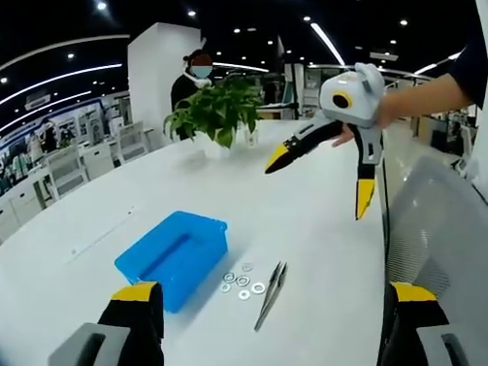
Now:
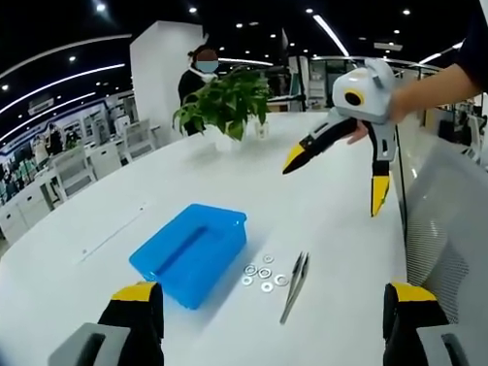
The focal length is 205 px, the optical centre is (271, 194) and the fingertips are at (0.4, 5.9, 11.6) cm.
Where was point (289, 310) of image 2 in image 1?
[264, 318]
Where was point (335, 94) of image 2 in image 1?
[322, 96]
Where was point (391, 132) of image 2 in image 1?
[378, 136]
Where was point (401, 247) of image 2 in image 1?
[382, 257]
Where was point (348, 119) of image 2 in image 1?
[334, 122]
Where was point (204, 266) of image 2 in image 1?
[183, 272]
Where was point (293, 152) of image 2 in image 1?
[276, 153]
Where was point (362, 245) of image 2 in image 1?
[342, 254]
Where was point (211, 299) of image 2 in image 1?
[191, 304]
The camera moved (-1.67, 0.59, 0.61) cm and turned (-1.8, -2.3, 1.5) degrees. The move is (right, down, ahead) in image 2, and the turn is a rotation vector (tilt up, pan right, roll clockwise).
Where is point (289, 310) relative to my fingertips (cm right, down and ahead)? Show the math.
Match in image 1: (264, 318)
Lens distortion: too large to triangulate
Depth by eye ≈ 21.8 cm
Right of the camera ≈ 2.1 cm
Down from the camera ≈ 13.9 cm
Offset = (right, down, depth) - fingertips = (2.1, 13.9, 21.8) - (0.4, 5.9, 11.6) = (1.7, 8.0, 10.2) cm
Between the fingers? no
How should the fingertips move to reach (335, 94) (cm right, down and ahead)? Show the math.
Match in image 1: (322, 96)
Lens distortion: too large to triangulate
Depth by eye ≈ 24.2 cm
Right of the camera ≈ 8.4 cm
Down from the camera ≈ -13.3 cm
Offset = (right, down, depth) - fingertips = (8.4, -13.3, 24.2) - (0.4, 5.9, 11.6) = (8.0, -19.2, 12.6) cm
Between the fingers? no
